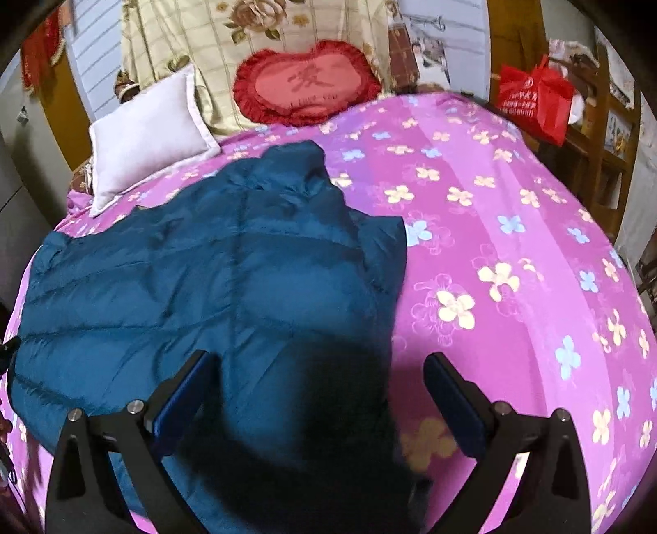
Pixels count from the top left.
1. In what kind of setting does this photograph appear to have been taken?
The photograph appears to have been taken in a bedroom.
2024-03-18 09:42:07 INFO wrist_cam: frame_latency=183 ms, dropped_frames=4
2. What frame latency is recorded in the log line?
The recorded frame latency is 183 ms.
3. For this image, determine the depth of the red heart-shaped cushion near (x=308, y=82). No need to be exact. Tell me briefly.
57cm, roughly.
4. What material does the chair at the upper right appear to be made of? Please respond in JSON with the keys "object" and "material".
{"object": "chair", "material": "wood"}
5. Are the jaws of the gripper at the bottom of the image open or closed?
Open
